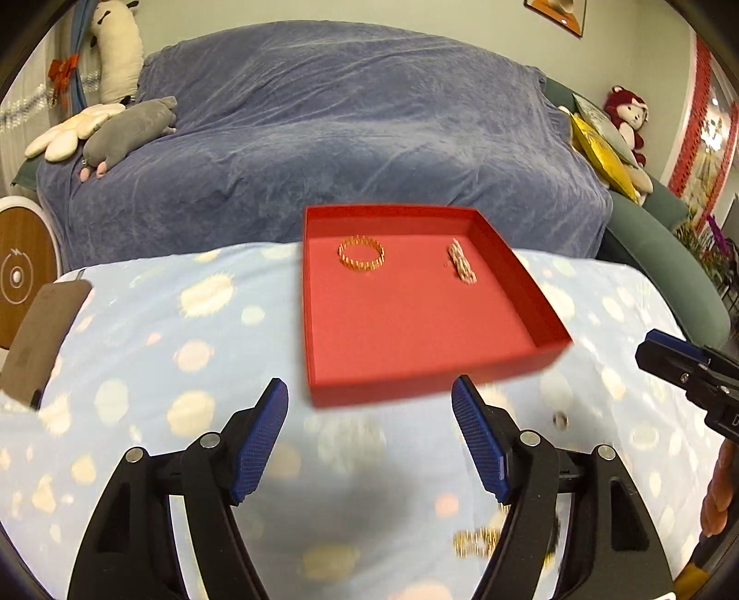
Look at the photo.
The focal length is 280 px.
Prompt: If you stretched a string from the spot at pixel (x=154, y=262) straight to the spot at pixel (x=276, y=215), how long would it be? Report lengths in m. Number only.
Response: 0.447

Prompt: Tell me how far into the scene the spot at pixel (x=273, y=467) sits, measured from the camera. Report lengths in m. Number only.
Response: 0.181

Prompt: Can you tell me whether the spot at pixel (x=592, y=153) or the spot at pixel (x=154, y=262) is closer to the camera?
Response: spot at pixel (x=154, y=262)

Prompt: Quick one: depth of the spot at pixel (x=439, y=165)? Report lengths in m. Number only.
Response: 0.712

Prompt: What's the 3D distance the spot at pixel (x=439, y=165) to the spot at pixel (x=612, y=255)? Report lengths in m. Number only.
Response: 0.830

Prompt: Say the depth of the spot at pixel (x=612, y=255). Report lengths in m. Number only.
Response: 0.847

